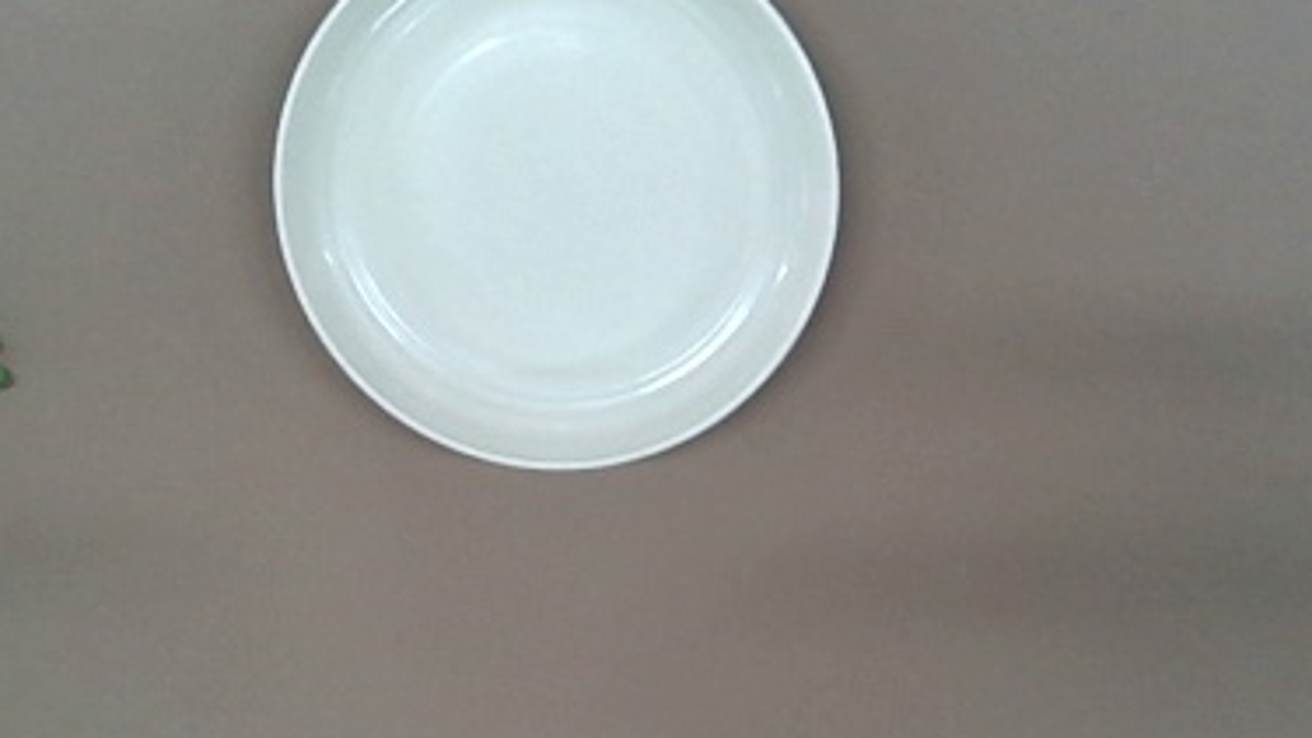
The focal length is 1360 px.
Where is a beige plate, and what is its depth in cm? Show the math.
Location: (554, 187)
Edge pixels: (274, 187), (837, 187)
Size in pixels = 837 - 274 = 563 px
Real size ≈ 19.8 cm
Distance = focal length × real size / size in pixels = 1360 × 19.8 / 563 = 47.8 cm
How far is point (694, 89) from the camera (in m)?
0.48
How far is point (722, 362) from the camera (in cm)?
50.7
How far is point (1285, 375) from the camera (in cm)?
52.3
